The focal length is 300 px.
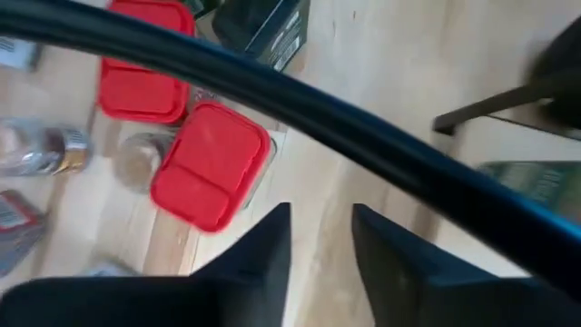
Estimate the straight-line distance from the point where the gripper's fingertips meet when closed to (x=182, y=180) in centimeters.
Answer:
8.5

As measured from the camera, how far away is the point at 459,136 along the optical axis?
199 mm

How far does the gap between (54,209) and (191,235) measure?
0.114 meters

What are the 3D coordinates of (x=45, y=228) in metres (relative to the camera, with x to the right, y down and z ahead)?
(-0.203, 0.052, 0.237)

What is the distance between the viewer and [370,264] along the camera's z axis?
8.5 centimetres

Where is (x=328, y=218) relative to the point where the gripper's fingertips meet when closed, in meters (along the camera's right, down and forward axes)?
(0.017, 0.025, 0.130)

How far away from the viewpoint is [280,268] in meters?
0.076

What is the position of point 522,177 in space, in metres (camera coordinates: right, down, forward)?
(0.114, 0.006, 0.146)

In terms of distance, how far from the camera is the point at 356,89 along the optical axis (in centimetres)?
23.9

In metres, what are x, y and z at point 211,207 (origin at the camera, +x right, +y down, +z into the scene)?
(-0.044, 0.023, 0.157)

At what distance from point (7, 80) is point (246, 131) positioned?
0.228 m

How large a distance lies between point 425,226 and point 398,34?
0.522 feet

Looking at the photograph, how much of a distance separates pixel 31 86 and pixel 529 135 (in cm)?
37.7

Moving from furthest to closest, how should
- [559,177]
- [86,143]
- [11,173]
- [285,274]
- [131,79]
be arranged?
[86,143] > [11,173] > [131,79] > [559,177] > [285,274]

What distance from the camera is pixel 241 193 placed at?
158 mm

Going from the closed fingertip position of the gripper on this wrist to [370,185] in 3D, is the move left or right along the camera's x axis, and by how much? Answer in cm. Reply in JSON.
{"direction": "right", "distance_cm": 5.2}

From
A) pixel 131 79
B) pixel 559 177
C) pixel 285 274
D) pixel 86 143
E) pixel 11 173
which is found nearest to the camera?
pixel 285 274

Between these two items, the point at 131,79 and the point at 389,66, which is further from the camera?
the point at 389,66

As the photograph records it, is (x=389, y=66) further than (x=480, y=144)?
Yes

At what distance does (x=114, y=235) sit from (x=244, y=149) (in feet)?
0.523

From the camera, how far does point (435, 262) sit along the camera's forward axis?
6.2 centimetres

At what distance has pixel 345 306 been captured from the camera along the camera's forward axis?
0.789 ft

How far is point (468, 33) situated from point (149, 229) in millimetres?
307

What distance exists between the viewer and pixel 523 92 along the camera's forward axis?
0.142 meters

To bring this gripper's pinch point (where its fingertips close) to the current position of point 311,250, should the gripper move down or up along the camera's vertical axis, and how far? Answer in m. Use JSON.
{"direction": "down", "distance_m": 0.051}

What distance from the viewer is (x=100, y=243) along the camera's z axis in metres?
0.238

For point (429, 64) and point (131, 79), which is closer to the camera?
point (131, 79)
